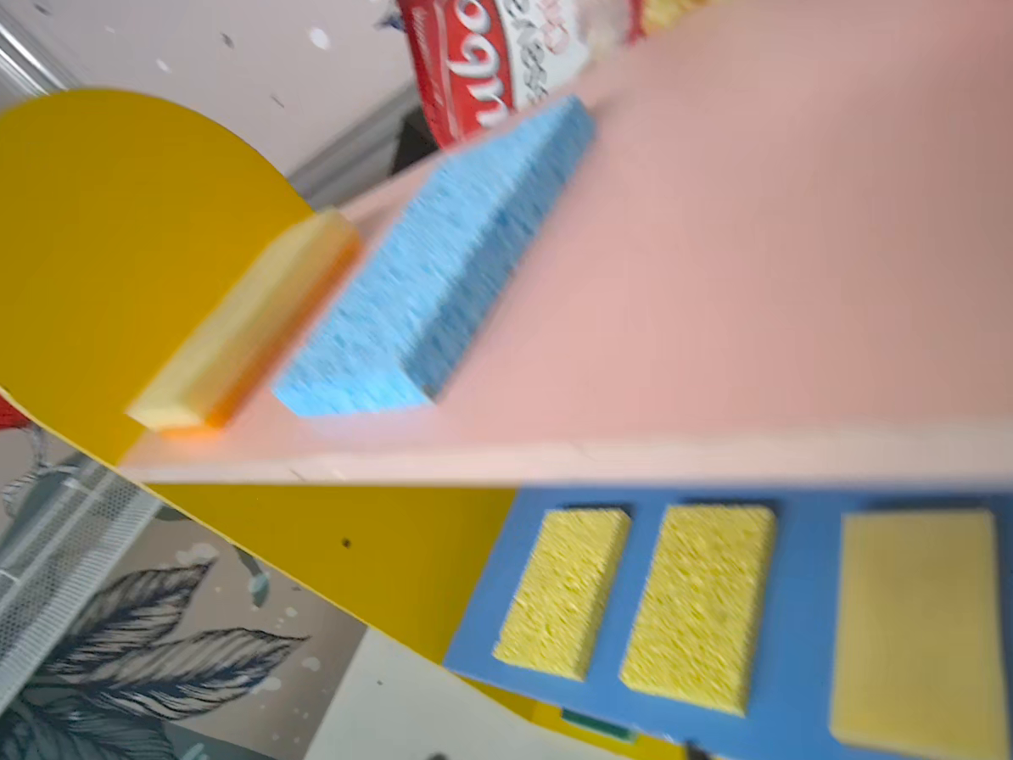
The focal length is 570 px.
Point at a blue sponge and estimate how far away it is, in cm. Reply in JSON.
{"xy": [385, 346], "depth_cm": 15.8}
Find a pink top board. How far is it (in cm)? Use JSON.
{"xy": [968, 215], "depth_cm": 9.1}
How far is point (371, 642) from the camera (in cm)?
77.3
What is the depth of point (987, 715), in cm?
24.6
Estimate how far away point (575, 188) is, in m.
0.186
